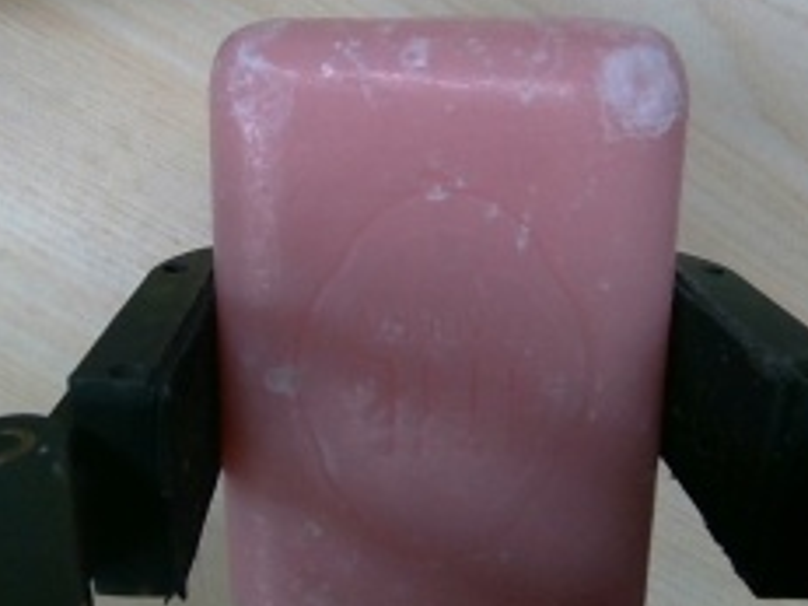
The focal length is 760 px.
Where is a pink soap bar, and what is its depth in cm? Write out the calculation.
Pixel: (445, 155)
Opposite edges: (222, 339), (666, 339)
Apparent size = 666 - 222 = 444 px
Real size ≈ 4.7 cm
Depth = focal length · real size / apparent size = 760 · 4.7 / 444 = 8.0 cm
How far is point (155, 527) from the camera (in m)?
0.072
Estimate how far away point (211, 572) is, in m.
0.191
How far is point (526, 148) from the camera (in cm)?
7.5
